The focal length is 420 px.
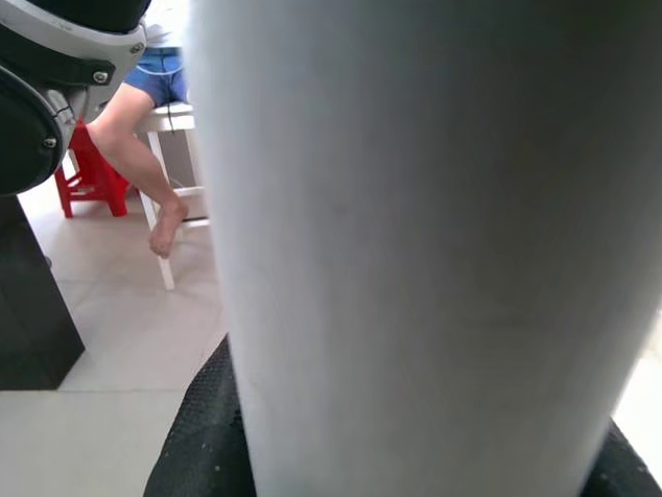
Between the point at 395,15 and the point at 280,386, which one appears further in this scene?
the point at 280,386

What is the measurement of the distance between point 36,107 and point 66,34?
0.04 m

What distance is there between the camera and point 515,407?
2.25 inches

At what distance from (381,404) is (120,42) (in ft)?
0.61

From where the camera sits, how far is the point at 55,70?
17.1 cm

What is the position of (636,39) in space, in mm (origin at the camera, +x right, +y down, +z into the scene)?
(30, -21, 41)

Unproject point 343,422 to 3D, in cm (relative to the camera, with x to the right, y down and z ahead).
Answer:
(0.2, 2.5, 6.1)

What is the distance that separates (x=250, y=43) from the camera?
0.04 metres

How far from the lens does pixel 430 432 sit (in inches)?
2.33

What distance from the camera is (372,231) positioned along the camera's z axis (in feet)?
0.16

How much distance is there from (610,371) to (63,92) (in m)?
0.21

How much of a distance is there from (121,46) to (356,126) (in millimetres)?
177

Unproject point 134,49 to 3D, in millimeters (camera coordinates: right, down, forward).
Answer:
(-86, -87, 182)

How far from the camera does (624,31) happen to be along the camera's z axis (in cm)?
4.0

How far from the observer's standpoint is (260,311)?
0.189 feet

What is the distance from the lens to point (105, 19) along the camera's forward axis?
0.17 meters

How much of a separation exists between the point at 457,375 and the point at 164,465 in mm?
44

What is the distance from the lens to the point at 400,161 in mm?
46
